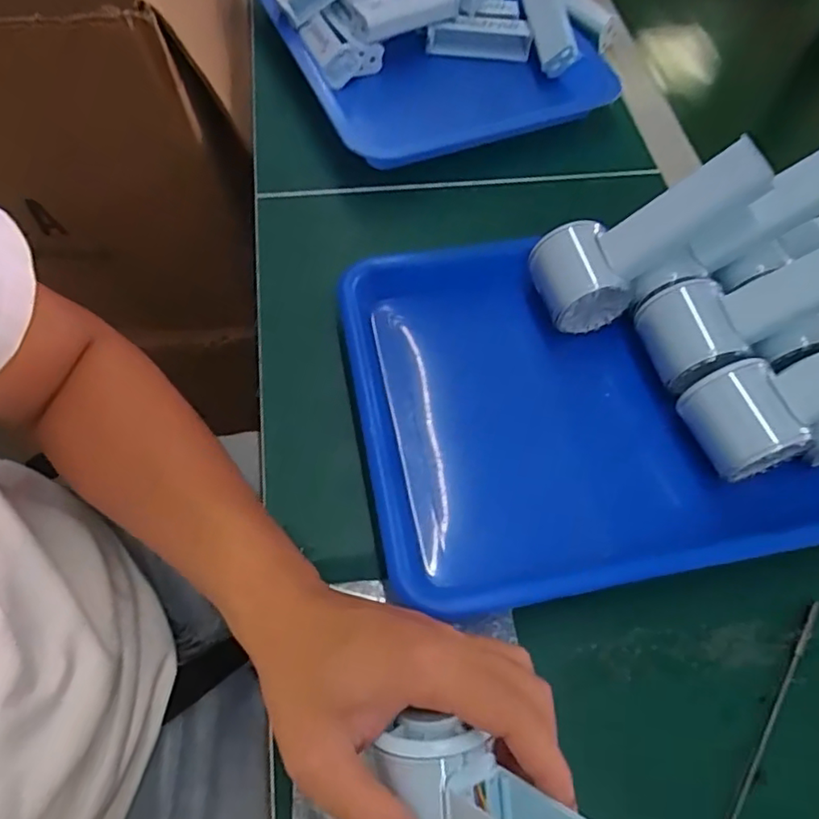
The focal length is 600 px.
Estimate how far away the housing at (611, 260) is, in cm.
39.5
